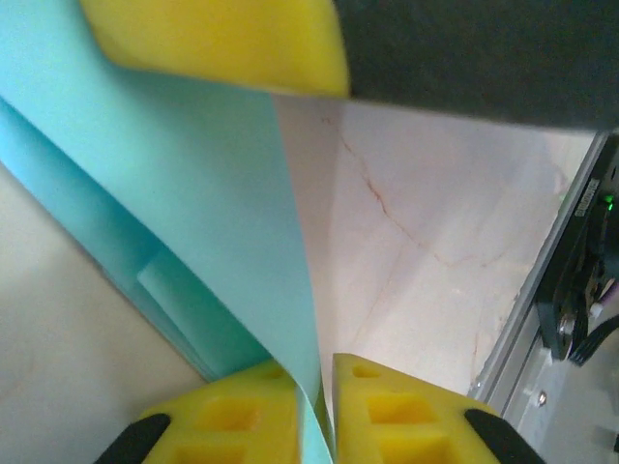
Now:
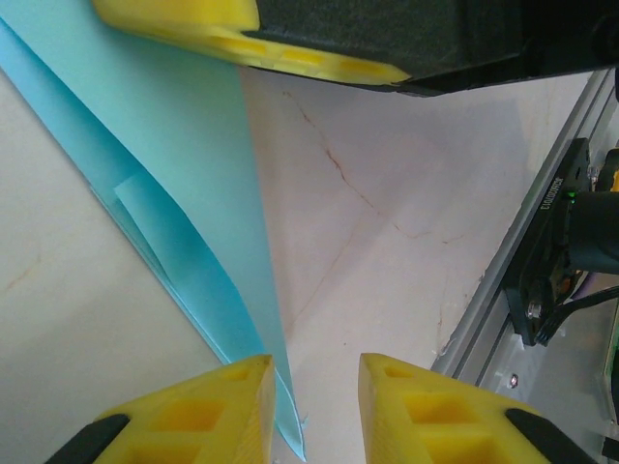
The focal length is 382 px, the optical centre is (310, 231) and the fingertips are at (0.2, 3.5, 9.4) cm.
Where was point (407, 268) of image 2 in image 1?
[446, 298]
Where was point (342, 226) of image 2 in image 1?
[383, 263]
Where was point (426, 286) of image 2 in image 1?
[463, 315]
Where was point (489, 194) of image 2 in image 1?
[526, 208]
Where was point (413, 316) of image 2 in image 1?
[450, 349]
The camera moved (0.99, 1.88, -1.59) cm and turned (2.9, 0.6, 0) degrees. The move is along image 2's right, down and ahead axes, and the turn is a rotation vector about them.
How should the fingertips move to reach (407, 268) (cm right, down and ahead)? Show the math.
Match in image 1: (446, 298)
Lens distortion: small
With the camera's turn undone = (446, 298) rotated by (-2.9, -0.6, 0) degrees = (443, 318)
Parallax in y = 318 - 268 = 50 px
Pixels from centre = 318 - 231 = 87 px
Depth = (focal length * move down - pixels from centre * move ahead) / parallax = (382 * 1.88 - 87 * (-1.59)) / 50 = (718.16 - (-138.33)) / 50 = 856.49 / 50 = 17.1 cm
Right of the camera = (x - centre x) * depth / focal length = (407 - 310) * 17.1 / 382 = 4.3 cm
Down from the camera = (y - centre y) * depth / focal length = (268 - 231) * 17.1 / 382 = 1.7 cm
From the fingertips = (right, down, depth) - fingertips = (4.3, 1.7, 17.1) - (0.2, 3.5, 9.4) = (4.1, -1.8, 7.7) cm
Between the fingers? no
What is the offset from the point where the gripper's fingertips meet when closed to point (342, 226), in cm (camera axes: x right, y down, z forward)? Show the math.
Match in image 1: (383, 263)
Lens distortion: small
With the camera's turn undone = (383, 263) rotated by (-2.9, -0.6, 0) degrees = (379, 282)
Parallax in y = 282 - 226 = 56 px
Pixels from centre = 282 - 231 = 51 px
Depth = (focal length * move down - pixels from centre * move ahead) / parallax = (382 * 1.88 - 51 * (-1.59)) / 56 = (718.16 - (-81.09)) / 56 = 799.25 / 56 = 14.3 cm
Right of the camera = (x - centre x) * depth / focal length = (342 - 310) * 14.3 / 382 = 1.2 cm
Down from the camera = (y - centre y) * depth / focal length = (226 - 231) * 14.3 / 382 = -0.2 cm
From the fingertips = (right, down, depth) - fingertips = (1.2, -0.2, 14.3) - (0.2, 3.5, 9.4) = (1.0, -3.7, 4.9) cm
Between the fingers? no
